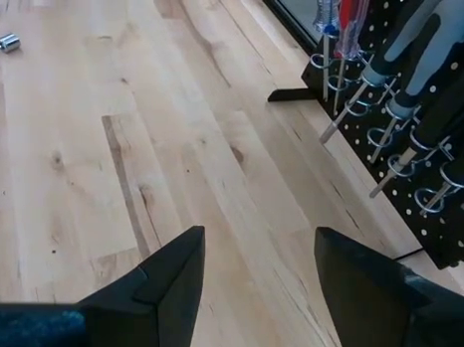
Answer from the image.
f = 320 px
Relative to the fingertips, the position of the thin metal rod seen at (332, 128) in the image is higher.
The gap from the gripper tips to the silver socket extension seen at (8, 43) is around 42.4 centimetres.
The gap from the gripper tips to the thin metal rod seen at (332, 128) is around 30.3 centimetres.
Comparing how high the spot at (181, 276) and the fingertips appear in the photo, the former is lower.
